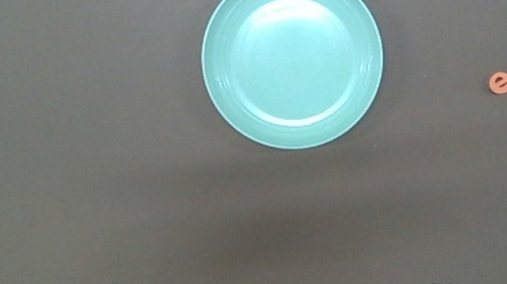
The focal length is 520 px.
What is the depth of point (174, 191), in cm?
61.0
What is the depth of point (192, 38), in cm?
58.9
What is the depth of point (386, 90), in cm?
60.4
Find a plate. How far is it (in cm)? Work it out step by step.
Pixel: (293, 53)
Opposite edges: (202, 58), (382, 58)
Span in the image = 382 - 202 = 180 px
Actual span: about 19.6 cm
Depth = focal length * actual span / span in the image = 520 * 19.6 / 180 = 56.6 cm
